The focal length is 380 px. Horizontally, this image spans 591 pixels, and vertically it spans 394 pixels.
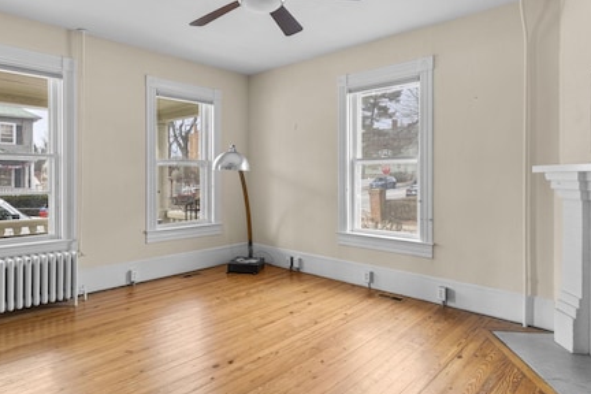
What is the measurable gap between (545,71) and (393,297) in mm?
2429

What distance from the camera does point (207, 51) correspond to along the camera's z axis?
4338 mm

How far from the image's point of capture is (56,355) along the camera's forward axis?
2633 mm

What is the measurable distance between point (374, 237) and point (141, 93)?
10.3 ft

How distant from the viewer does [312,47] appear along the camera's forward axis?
14.0ft

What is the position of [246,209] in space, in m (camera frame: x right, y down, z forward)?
(-0.68, 0.17, 5.18)

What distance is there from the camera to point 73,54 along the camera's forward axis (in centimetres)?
372

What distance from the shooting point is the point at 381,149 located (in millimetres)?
4275

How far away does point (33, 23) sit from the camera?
3457 millimetres

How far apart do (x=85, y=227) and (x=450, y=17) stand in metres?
4.17

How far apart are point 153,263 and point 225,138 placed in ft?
6.20

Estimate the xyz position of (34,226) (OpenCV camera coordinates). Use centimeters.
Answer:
(-263, 29, 370)

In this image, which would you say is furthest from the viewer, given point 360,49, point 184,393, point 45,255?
point 360,49

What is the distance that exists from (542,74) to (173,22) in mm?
3261

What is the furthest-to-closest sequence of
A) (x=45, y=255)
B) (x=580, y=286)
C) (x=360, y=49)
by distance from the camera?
(x=360, y=49) → (x=45, y=255) → (x=580, y=286)

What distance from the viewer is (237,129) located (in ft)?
17.6

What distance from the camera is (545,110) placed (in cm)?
311

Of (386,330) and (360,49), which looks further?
(360,49)

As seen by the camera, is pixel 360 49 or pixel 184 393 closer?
pixel 184 393

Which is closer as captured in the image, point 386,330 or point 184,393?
point 184,393

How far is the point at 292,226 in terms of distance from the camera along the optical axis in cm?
505

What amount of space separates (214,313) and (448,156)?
265 cm

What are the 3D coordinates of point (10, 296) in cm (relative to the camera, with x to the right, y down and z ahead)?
(-249, 86, 321)
